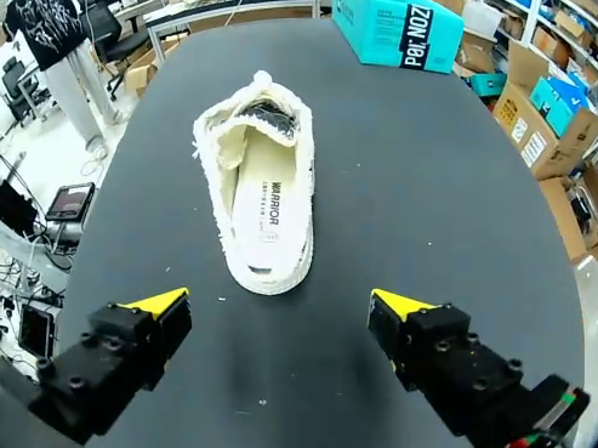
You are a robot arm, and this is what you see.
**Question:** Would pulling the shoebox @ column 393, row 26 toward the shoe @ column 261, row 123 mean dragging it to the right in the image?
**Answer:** No

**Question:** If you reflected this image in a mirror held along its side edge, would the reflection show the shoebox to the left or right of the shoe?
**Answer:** Left

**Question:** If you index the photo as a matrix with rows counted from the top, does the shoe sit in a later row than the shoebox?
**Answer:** Yes

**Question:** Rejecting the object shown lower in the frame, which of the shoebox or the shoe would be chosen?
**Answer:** The shoebox

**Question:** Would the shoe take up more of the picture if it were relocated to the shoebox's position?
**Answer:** No

